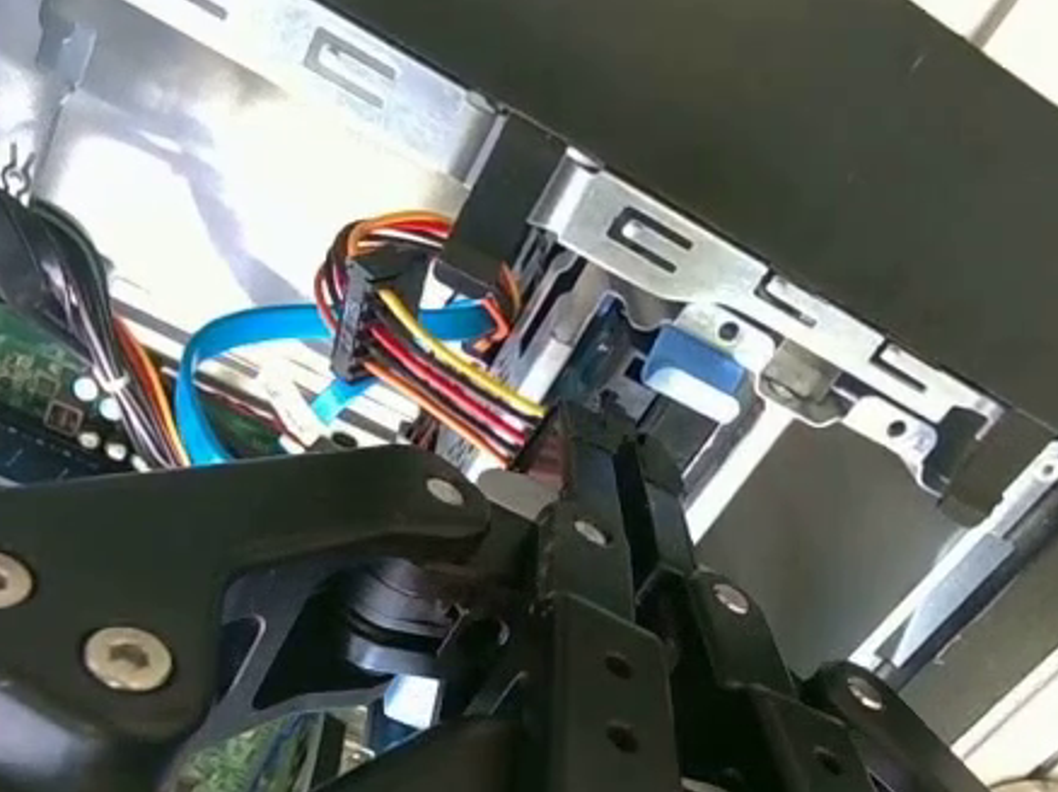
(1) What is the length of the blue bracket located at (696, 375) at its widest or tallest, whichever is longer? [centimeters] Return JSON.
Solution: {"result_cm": 1.7}
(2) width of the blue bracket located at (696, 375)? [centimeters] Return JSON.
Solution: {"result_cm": 1.1}
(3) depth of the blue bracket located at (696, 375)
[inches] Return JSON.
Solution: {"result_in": 6.2}
